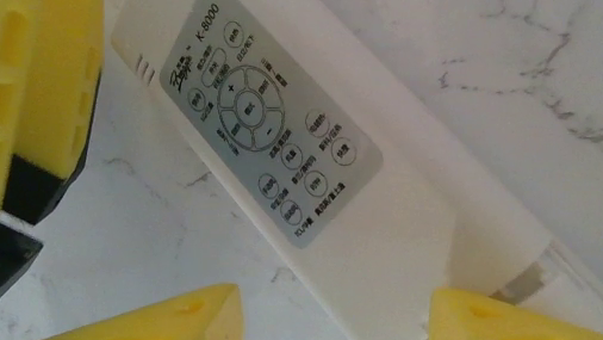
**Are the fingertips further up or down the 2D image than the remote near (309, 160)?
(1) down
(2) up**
(1)

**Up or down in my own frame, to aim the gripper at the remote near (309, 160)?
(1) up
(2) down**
(1)

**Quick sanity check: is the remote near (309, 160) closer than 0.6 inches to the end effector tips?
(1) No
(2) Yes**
(1)

